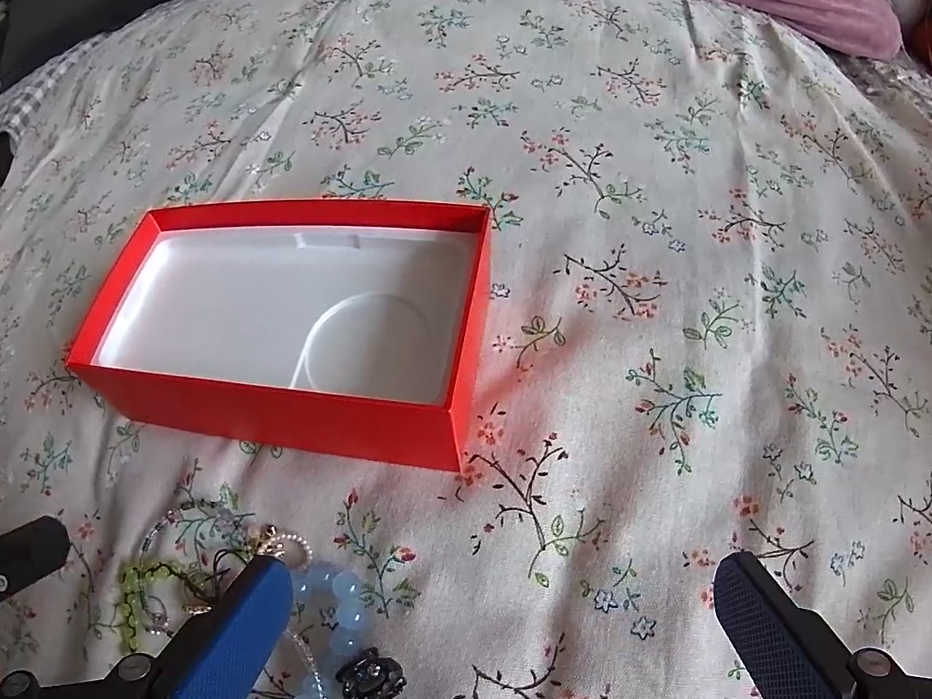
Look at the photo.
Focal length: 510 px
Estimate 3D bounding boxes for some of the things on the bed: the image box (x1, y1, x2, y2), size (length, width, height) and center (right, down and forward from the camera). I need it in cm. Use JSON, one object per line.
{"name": "red box", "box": [66, 199, 490, 471], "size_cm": [18.9, 10.1, 5.6], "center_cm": [-8.5, -1.3, 21.1]}

